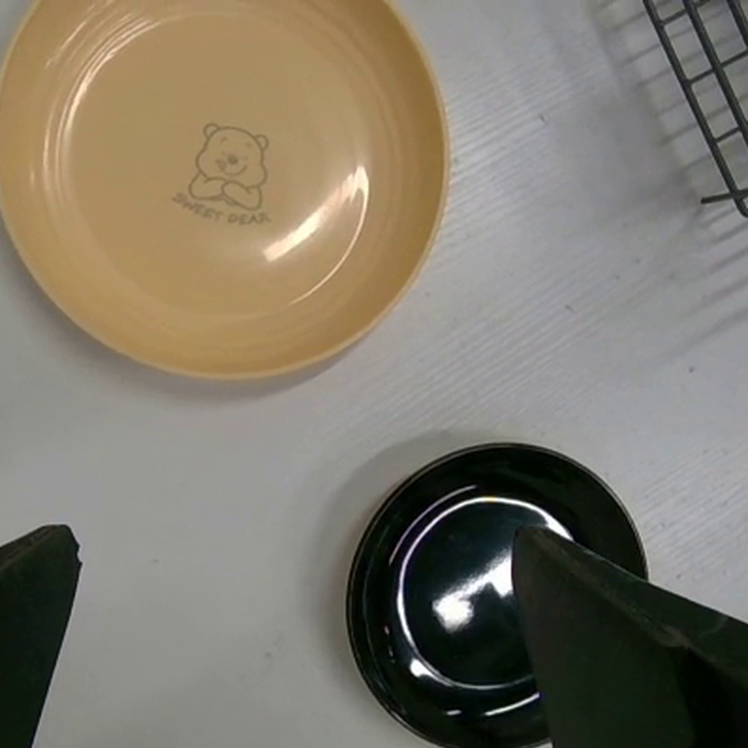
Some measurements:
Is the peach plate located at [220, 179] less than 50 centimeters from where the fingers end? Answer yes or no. Yes.
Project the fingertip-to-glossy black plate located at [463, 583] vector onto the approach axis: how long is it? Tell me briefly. Estimated 9.8 centimeters.
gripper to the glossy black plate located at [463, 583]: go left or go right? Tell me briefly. From what I can see, right.
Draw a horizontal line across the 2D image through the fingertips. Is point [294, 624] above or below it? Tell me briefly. Point [294, 624] appears below the fingertips in the 2D image.
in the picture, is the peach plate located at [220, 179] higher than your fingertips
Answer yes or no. Yes.
